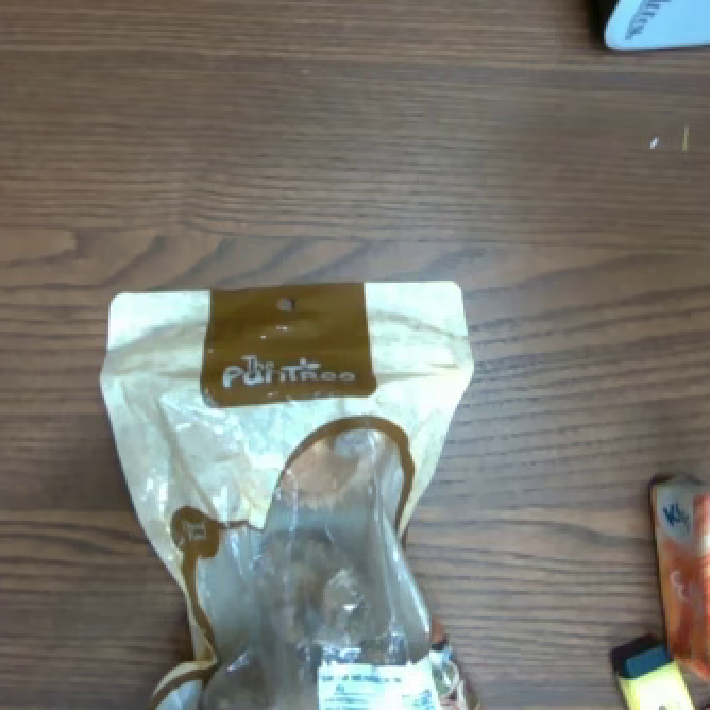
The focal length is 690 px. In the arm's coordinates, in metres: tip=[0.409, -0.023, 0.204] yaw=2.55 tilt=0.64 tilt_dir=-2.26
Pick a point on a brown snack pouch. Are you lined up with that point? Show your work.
Brown snack pouch: pixel (281, 390)
Where the gripper would land if lowered straight down: (313, 494)
Error right in the picture ≈ -0.014 m
Error up in the picture ≈ 0.040 m
Picture right, in the arm's axes = (cos(yaw), sin(yaw)) = (cos(2.55), sin(2.55)) = (-0.830, 0.558)
Picture up, in the arm's axes = (-sin(yaw), cos(yaw)) = (-0.558, -0.830)
Move = error right × picture right + error up × picture up = -0.014 × (-0.830, 0.558) + 0.040 × (-0.558, -0.830) = (-0.011, -0.041) m
Target = tip + move = (0.409, -0.023) + (-0.011, -0.041) = (0.398, -0.064) m
Distance to move = √((-0.011)² + (-0.041)²) = 0.042 m
Lined up (within 0.02 m)? 0.042 ≥ 0.02, so no
